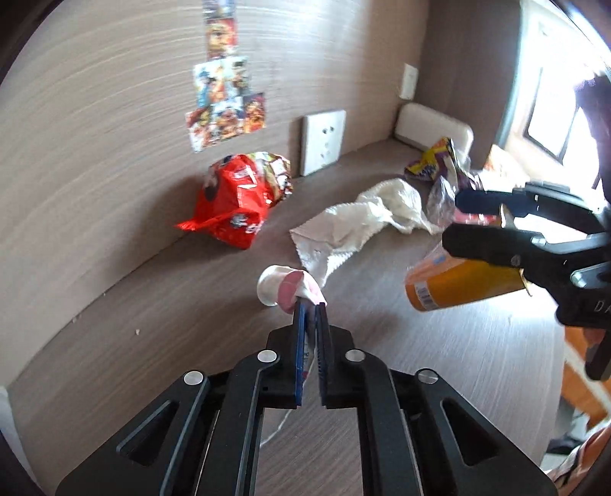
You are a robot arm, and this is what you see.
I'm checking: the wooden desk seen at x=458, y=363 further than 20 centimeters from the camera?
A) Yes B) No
B
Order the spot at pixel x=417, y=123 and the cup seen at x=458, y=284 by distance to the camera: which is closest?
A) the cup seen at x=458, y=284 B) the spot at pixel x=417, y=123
A
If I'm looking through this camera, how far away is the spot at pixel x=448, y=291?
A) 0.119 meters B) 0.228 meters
A
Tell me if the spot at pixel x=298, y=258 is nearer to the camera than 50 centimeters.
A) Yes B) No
A
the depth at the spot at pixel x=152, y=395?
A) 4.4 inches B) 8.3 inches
A
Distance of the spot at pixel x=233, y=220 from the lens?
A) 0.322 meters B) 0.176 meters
B
